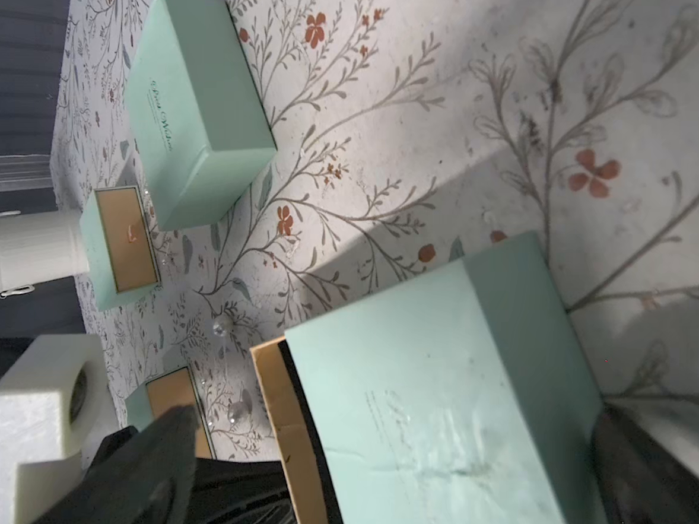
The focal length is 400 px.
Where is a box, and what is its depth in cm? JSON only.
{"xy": [451, 389], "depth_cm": 9.4}
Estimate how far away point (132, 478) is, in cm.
7.4
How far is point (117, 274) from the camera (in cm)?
34.9
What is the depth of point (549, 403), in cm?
9.2
